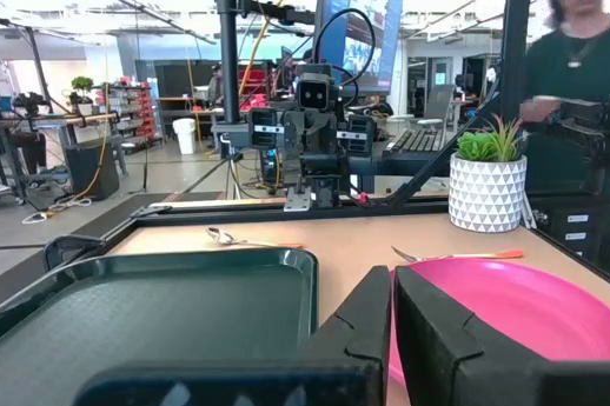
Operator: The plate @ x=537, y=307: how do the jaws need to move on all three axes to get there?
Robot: 7.6 in to the right / 7.5 in down / 10.8 in forward.
